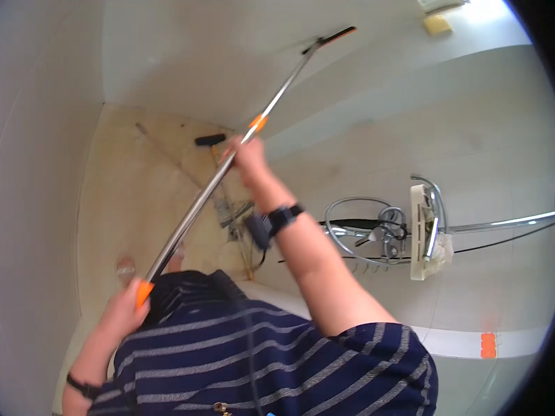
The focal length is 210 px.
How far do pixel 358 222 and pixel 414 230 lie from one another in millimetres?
232

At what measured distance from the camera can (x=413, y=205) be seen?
526mm

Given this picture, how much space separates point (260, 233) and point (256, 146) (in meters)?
0.172

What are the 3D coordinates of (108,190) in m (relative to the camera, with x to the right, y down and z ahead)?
(-0.902, -0.094, 0.881)

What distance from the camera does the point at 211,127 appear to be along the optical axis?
51.41 inches

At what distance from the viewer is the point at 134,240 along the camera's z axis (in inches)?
34.96

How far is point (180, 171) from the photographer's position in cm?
116.7

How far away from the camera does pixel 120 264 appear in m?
0.845

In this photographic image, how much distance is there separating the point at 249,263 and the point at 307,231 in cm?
113.5

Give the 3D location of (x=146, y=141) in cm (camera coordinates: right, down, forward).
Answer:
(-79.9, -41.3, 108.5)

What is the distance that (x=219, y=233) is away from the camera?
135.0 centimetres

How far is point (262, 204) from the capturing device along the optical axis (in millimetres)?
370

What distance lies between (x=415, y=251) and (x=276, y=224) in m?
0.439

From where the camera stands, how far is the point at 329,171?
0.808 metres

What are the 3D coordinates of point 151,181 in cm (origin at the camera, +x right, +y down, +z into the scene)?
(-71.0, -15.0, 105.4)

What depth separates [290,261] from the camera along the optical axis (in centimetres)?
35.7
